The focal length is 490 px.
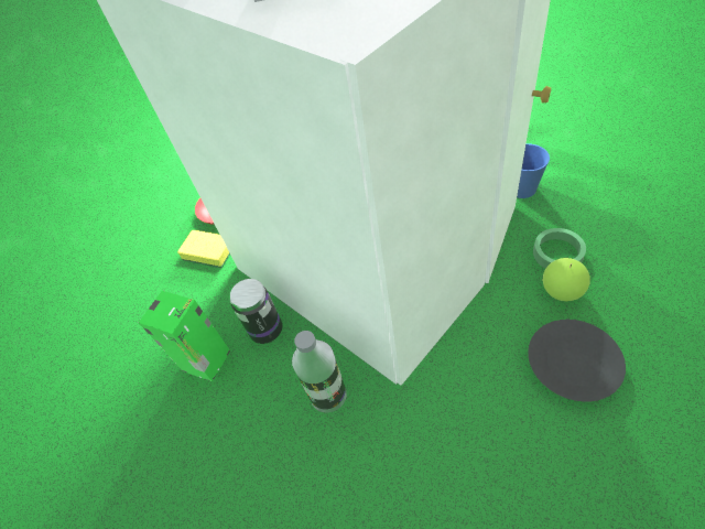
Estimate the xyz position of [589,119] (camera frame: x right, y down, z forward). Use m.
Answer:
(0.593, -0.362, 1.233)

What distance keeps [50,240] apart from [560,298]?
46.79 inches

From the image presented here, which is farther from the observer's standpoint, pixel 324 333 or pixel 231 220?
pixel 324 333

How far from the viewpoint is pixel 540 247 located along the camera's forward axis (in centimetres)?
98.3

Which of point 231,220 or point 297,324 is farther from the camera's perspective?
point 297,324

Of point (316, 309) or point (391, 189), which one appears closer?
point (391, 189)

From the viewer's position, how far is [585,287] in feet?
2.894

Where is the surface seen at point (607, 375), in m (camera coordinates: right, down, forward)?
(0.425, 0.184, 0.821)

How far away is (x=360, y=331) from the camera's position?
2.660 ft

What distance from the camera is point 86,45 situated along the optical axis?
1891mm

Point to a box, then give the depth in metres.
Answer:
(185,335), 0.820 metres

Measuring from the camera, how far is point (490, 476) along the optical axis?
76.0 cm

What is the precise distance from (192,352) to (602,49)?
1.373 m

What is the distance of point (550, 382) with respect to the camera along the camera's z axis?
0.822 m

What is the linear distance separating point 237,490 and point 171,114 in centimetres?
59.9

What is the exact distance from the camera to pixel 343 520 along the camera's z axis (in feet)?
2.461

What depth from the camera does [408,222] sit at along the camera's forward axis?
23.43 inches

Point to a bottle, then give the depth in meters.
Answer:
(318,373), 0.748 meters

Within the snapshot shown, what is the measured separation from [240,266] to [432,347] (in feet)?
1.448

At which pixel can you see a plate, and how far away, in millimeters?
[576,360], 850 millimeters
